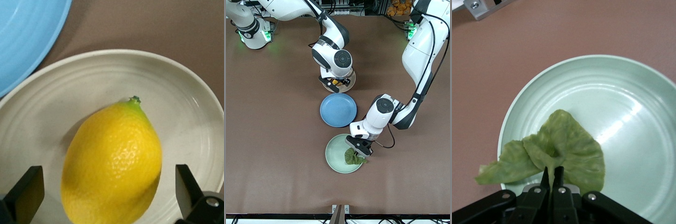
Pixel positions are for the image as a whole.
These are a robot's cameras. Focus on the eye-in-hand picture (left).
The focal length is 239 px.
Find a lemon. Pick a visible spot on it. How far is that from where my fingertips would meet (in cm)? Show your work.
Where the fingertips would meet: pixel (110, 169), depth ≈ 16.4 cm
Lemon: pixel (112, 166), depth ≈ 13.1 cm
Ahead = object depth − fingertip depth = 13.1 − 16.4 = -3.3 cm
Right of the fingertips ≈ 0.3 cm
Down from the fingertips ≈ -1.4 cm
Distance = √(ahead² + right² + down²) = √((-3.3)² + 0.3² + (-1.4)²) = 3.6 cm
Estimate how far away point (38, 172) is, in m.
0.14
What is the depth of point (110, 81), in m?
0.17
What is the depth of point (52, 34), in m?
0.14
